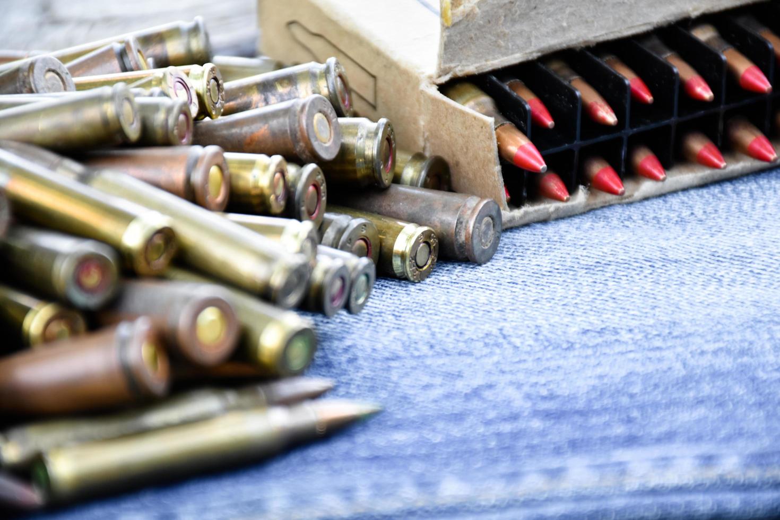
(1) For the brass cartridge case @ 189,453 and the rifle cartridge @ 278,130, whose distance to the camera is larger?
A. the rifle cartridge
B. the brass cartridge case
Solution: A. the rifle cartridge
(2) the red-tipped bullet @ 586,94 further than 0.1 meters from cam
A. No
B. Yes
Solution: B. Yes
